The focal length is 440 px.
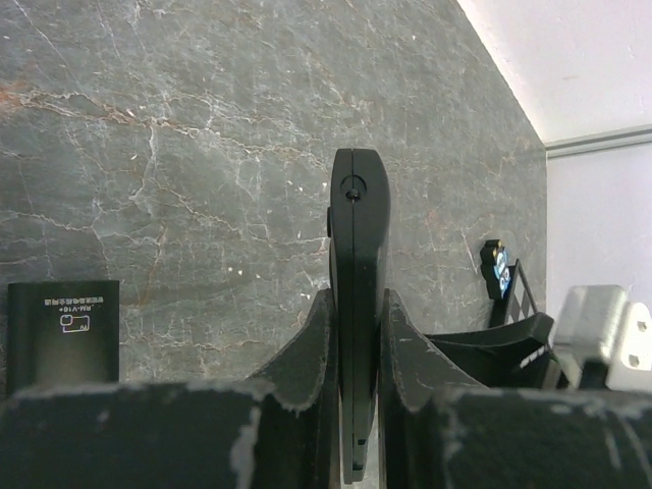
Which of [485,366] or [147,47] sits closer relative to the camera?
[147,47]

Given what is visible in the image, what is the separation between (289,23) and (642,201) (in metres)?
0.768

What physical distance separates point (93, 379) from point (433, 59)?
0.448 m

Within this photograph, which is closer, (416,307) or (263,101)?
(263,101)

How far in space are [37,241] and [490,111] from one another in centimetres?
58.3

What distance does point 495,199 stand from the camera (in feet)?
2.011

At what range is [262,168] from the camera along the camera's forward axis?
0.937 feet

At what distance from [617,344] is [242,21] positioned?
0.274 m

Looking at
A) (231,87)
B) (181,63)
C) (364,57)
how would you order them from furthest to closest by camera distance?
1. (364,57)
2. (231,87)
3. (181,63)

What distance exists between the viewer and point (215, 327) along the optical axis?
0.829 feet

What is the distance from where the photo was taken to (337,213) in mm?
101

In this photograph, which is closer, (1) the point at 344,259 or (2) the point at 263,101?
(1) the point at 344,259

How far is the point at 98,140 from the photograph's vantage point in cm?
21.2

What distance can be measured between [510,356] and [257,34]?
258 millimetres

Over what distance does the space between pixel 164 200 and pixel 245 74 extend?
9.9cm

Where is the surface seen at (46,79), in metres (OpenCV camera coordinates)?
(-0.118, -0.070, 0.198)

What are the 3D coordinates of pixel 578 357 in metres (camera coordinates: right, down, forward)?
(0.108, 0.048, 0.178)

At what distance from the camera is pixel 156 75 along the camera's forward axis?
0.772ft

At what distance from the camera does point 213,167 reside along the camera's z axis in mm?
258

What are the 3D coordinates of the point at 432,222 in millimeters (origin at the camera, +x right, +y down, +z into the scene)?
(113, -23, 456)

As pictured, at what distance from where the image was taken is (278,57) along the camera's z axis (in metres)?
0.302

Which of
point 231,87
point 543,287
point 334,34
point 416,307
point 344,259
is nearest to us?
point 344,259

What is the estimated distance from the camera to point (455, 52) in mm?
534
